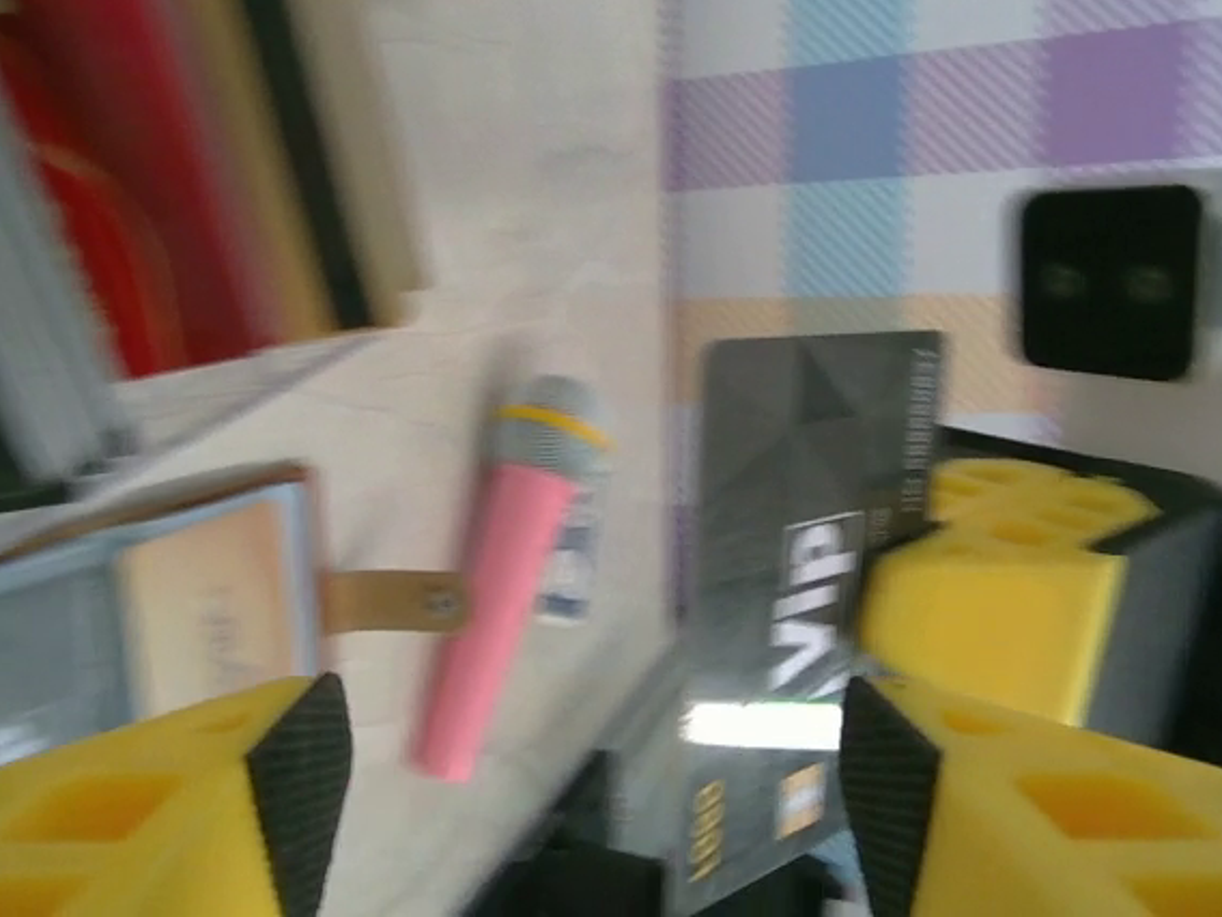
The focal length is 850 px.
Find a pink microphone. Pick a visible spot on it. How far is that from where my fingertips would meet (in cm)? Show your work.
Where the fingertips would meet: at (595, 723), depth ≈ 9.3 cm
Pink microphone: at (549, 442), depth ≈ 36.5 cm
Forward = object depth − fingertip depth = 36.5 − 9.3 = 27.2 cm
Right of the fingertips ≈ -1.7 cm
Down from the fingertips ≈ -1.8 cm
Total distance = √(forward² + right² + down²) = √(27.2² + (-1.7)² + (-1.8)²) = 27.3 cm
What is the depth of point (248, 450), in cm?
25.7
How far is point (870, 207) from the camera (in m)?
0.634
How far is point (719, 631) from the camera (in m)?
0.118
